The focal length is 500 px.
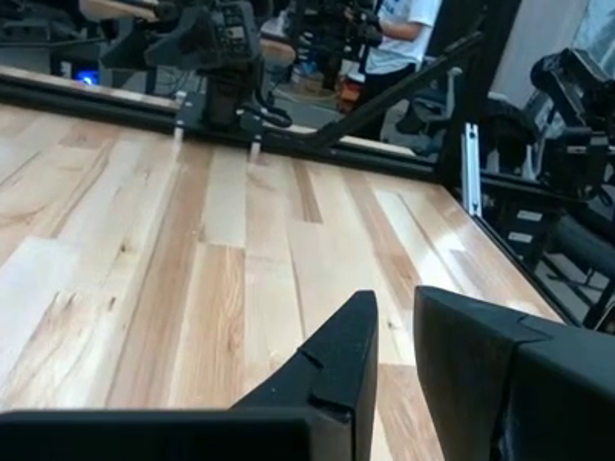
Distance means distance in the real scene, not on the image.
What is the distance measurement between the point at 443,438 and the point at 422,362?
0.69 inches

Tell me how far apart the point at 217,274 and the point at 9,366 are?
184 mm

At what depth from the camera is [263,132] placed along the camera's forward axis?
79.1 cm

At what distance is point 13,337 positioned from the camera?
13.11 inches

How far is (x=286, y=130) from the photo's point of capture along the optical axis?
2.692 feet

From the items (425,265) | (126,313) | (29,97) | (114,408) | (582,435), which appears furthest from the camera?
(29,97)

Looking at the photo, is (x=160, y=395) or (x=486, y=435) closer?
(x=486, y=435)

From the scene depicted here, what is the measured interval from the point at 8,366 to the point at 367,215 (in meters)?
0.46

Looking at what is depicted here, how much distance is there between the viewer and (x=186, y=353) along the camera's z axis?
36.0 cm

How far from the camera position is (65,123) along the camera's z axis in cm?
74.7

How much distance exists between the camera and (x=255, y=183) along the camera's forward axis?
698mm

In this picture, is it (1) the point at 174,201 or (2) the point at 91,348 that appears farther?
(1) the point at 174,201

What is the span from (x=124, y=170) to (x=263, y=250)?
9.44 inches

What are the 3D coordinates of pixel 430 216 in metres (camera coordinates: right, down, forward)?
(0.179, -0.020, 0.708)

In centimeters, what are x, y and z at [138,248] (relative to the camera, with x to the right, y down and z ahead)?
(-15.7, 1.7, 48.0)

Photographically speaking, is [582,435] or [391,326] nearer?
[582,435]

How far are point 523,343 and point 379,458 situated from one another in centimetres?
28.0

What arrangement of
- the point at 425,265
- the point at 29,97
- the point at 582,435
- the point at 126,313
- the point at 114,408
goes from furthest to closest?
1. the point at 29,97
2. the point at 425,265
3. the point at 126,313
4. the point at 114,408
5. the point at 582,435

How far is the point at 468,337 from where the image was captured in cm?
7.6

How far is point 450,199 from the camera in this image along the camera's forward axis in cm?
80.9

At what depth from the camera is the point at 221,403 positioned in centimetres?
32.2

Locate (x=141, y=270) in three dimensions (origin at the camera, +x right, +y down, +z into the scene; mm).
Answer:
(-145, 35, 449)

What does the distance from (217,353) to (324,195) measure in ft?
1.25
